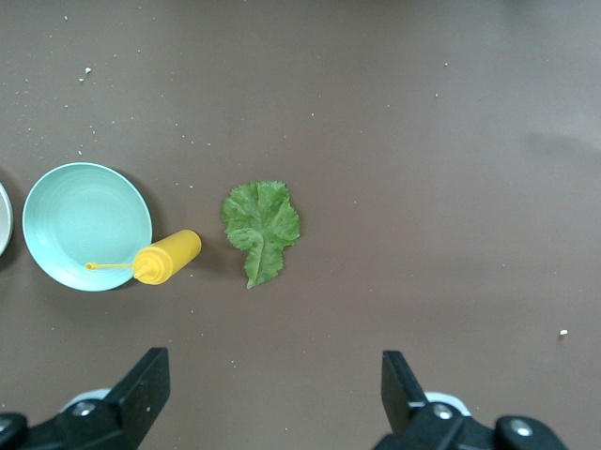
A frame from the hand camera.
Input: If a cover slid in from the right edge of the image, would the green lettuce leaf be hidden before or after the yellow squeeze bottle near (160, 260)?
Options: before | after
Output: before
Input: Which side of the yellow squeeze bottle near (160, 260) would you tap to send it toward the middle of the picture, left or right?
Options: left | right
Output: left
Input: To push the mint-green plate near (86, 215) off the farther of the photo's left and right edges, which side of it do I poke, left or right?
Options: left | right
Output: left
